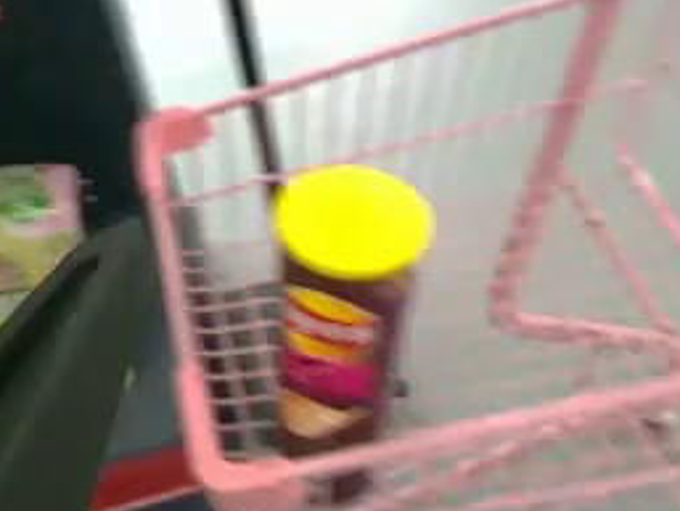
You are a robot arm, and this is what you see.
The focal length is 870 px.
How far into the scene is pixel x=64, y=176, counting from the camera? 23.9 inches.
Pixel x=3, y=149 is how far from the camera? 31.4 inches.
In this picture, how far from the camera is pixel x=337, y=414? 17.6 inches.
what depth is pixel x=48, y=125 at 31.3 inches.
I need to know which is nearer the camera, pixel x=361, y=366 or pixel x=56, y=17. Pixel x=361, y=366.
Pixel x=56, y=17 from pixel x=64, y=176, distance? 7.6 inches.
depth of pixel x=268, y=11 78.0 inches.
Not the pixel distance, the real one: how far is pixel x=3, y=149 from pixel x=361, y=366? 20.0 inches.
